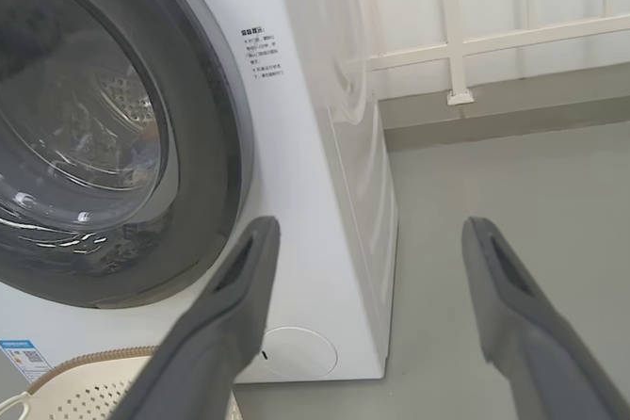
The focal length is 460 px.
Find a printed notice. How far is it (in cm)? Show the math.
Pixel: (263, 54)
Endpoints: (257, 26), (267, 78)
Size in pixels = √((267 - 257)² + (78 - 26)²) = 53 px
Actual size ≈ 4.5 cm
Depth = focal length × actual size / size in pixels = 460 × 4.5 / 53 = 39.1 cm
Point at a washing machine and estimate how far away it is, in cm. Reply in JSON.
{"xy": [57, 4], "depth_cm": 43.3}
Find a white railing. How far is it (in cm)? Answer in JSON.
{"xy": [530, 37], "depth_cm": 114.6}
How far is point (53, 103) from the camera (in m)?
0.524
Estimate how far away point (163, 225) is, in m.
0.480
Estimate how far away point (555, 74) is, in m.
1.262
